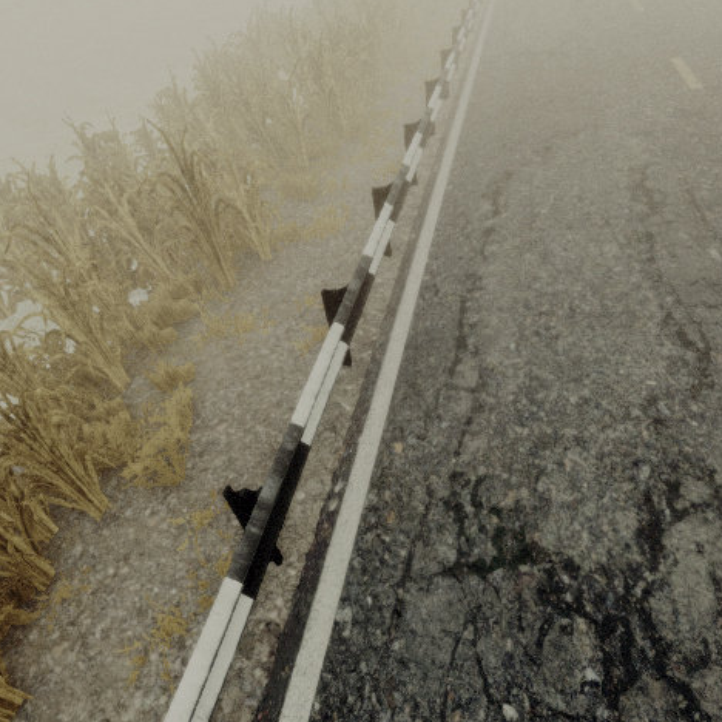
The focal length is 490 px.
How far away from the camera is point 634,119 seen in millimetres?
7529

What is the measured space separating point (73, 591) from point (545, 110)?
9.32 metres

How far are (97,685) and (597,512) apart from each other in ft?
11.1

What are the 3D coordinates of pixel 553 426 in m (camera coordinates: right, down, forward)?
(1.43, 0.49, 3.80)

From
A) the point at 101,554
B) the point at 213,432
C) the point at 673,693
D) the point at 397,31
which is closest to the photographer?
the point at 673,693

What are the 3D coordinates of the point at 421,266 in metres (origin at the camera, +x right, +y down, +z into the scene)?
(0.69, -1.10, 5.75)

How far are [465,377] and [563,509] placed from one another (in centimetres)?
138

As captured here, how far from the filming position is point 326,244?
267 inches

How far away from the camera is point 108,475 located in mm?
4336

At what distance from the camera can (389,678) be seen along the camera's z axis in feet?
9.12

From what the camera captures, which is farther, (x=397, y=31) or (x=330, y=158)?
(x=397, y=31)

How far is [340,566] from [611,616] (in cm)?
159

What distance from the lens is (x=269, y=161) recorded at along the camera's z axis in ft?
29.6

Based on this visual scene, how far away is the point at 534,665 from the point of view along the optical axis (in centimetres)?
271

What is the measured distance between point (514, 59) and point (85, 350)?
1096cm

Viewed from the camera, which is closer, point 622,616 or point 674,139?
point 622,616

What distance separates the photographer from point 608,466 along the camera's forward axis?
3.48m

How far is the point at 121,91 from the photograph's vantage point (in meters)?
19.5

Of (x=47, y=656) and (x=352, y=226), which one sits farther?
(x=352, y=226)

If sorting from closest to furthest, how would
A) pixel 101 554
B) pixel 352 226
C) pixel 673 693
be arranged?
pixel 673 693 → pixel 101 554 → pixel 352 226

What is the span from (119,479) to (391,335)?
2850mm

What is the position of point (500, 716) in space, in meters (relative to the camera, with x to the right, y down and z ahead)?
(0.70, 1.80, 2.58)
